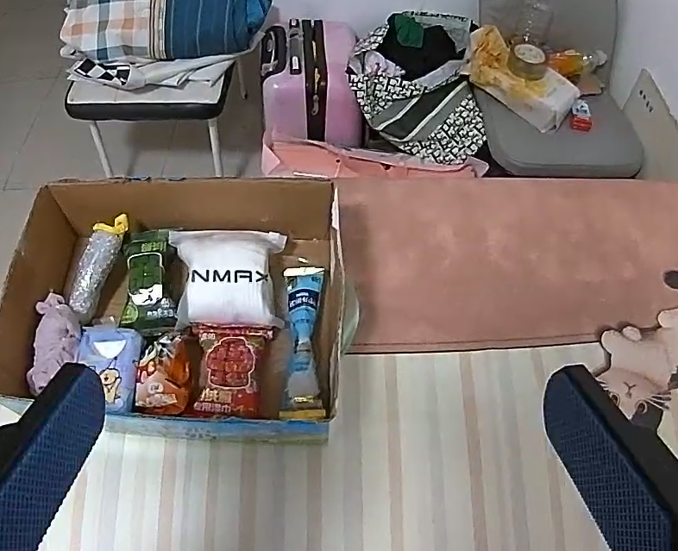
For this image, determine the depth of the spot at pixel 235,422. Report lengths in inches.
About 16.2 inches from the camera.

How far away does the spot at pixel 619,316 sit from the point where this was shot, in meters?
That's 0.587 meters.

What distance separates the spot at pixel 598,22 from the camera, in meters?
It's roughly 1.134 meters from the lens.

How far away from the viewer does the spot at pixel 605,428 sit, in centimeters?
I'd estimate 8.7 centimeters.

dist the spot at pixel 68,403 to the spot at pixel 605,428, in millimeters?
Somewhere around 102 millimeters.

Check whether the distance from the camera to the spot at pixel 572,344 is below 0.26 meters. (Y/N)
N

